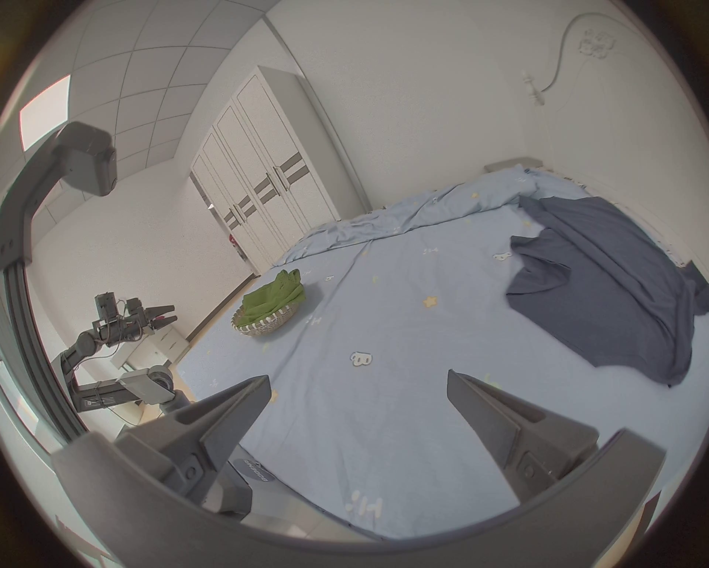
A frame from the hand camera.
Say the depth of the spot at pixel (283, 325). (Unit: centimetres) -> It's 62.0 cm away.
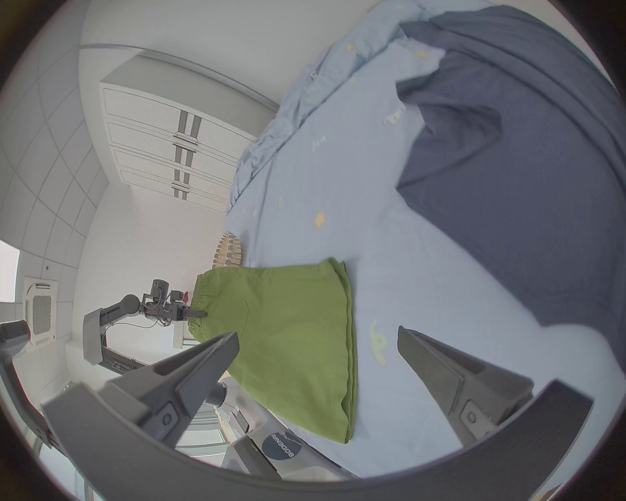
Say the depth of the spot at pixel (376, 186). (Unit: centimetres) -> It's 24.0 cm away.
